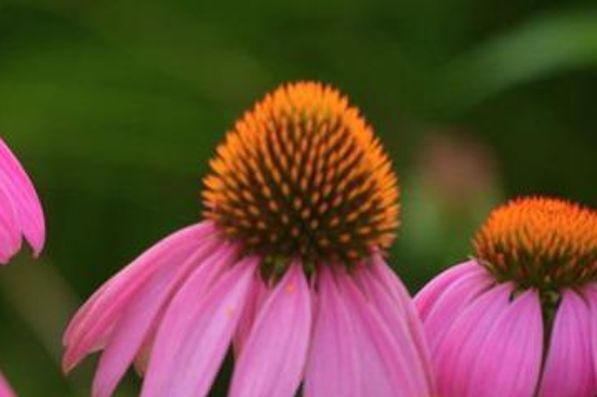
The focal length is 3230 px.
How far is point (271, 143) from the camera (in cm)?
55.7
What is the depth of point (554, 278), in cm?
56.6
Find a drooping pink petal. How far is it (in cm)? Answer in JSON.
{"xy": [330, 389], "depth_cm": 50.2}
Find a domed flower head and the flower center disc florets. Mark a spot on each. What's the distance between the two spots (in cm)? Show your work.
Domed flower head: pixel (270, 293), depth ≈ 52.8 cm
Flower center disc florets: pixel (303, 180), depth ≈ 54.9 cm
Offset across the image ≈ 2.0 cm
Depth offset = 54.9 − 52.8 = 2.1 cm
Distance = √(offset across the image² + depth offset²) = √(2.0² + 2.1²) = 2.9 cm
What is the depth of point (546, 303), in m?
0.57
